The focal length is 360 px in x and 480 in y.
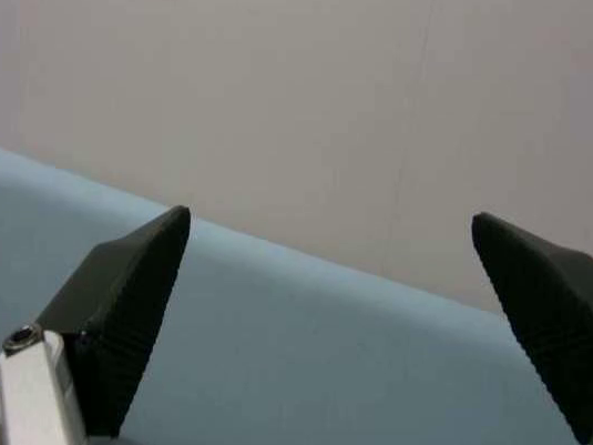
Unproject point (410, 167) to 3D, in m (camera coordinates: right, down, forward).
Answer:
(0.139, -0.051, 0.437)

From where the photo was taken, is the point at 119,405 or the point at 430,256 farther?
the point at 430,256

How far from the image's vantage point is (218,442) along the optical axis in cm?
36.8

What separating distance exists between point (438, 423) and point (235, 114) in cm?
35.4

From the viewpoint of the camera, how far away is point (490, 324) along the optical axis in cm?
33.4

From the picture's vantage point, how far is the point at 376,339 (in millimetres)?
341

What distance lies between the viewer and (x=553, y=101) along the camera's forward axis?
0.409 m

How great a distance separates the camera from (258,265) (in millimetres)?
369

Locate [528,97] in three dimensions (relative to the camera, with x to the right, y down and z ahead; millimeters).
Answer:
(270, -110, 414)

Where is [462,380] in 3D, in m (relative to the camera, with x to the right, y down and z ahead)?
(0.152, 0.108, 0.326)

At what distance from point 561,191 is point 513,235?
15.55 inches

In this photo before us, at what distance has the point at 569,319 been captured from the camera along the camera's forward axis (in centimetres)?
8.1

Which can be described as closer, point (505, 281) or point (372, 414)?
point (505, 281)

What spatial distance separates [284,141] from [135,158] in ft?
0.691

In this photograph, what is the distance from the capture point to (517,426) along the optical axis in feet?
1.042

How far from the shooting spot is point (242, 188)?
47.3 centimetres

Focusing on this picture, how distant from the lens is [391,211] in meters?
0.442

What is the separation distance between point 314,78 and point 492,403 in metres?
0.330

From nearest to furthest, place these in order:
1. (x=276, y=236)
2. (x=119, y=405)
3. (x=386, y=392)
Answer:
(x=119, y=405) < (x=386, y=392) < (x=276, y=236)

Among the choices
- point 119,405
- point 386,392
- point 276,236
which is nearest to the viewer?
point 119,405

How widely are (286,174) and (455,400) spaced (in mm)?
268

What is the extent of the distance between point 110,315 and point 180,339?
0.318 metres

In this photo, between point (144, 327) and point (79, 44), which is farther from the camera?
point (79, 44)
